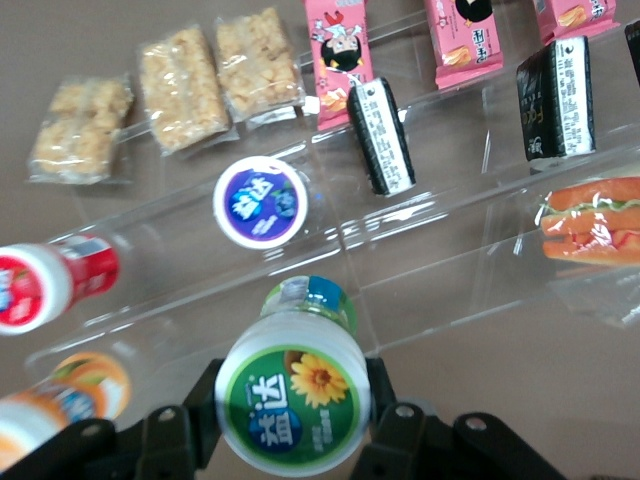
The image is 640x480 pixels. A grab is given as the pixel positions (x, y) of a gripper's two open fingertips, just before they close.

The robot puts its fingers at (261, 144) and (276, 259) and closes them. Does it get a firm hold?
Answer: Yes

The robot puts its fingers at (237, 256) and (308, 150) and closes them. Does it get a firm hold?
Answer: Yes

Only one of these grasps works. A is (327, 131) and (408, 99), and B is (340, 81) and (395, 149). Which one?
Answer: A

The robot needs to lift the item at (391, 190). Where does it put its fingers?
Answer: [[342, 155], [412, 132]]

